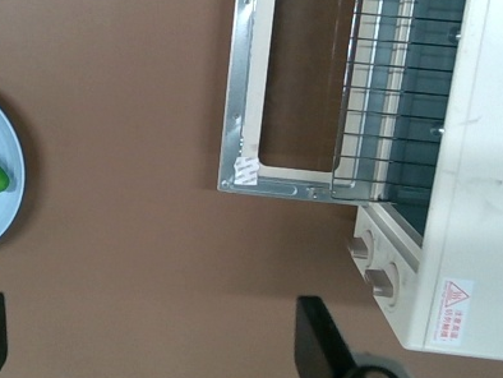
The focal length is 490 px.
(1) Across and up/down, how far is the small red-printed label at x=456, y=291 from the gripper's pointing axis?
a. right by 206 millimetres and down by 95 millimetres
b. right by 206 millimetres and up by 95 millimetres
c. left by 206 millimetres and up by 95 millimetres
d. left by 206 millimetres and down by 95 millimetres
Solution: a.
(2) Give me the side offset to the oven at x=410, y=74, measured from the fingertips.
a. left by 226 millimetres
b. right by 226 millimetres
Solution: b.
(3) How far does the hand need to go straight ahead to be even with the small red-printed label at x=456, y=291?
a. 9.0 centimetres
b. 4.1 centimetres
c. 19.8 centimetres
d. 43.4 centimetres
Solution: c.
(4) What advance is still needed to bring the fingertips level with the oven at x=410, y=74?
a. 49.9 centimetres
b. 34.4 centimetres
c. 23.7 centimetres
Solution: b.
